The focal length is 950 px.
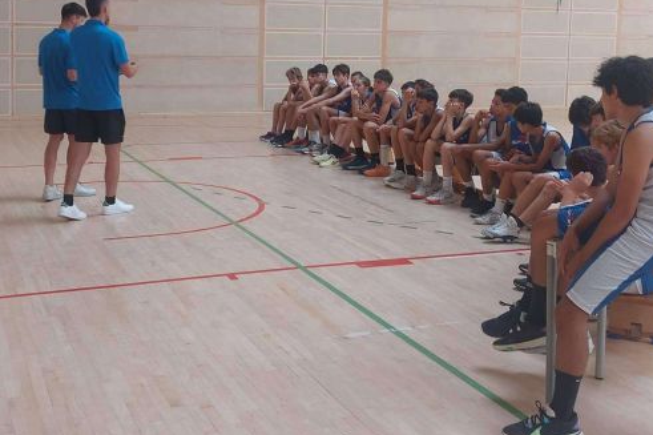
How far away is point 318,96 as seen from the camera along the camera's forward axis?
11.0m

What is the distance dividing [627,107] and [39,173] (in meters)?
7.17

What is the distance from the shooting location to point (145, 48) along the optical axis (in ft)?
50.1

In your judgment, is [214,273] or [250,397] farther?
[214,273]

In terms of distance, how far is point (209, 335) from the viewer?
15.2ft

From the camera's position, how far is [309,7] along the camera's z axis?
1623cm

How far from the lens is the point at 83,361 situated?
424 centimetres

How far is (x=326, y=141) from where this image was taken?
35.4 feet

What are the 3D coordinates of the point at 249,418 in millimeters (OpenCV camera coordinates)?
(-296, 771, 3659)

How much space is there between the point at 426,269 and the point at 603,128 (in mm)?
1700

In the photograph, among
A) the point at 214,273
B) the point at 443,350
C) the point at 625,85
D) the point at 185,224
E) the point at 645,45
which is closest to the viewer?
the point at 625,85

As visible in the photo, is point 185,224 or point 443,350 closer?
point 443,350

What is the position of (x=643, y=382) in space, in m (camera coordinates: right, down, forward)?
(1.36, 0.71, 4.12)

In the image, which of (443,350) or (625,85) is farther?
(443,350)

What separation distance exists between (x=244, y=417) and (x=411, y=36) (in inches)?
557

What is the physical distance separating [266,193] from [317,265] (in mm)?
2627

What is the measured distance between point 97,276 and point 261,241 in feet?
4.49

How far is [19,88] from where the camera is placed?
14.5m

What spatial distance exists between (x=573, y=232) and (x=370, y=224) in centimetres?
383

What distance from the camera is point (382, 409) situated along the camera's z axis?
12.4ft

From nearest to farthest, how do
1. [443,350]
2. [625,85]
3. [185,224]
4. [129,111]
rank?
[625,85] < [443,350] < [185,224] < [129,111]

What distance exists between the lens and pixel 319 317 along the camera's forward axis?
16.3 ft

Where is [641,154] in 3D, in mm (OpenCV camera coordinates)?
(1075, -214, 3255)
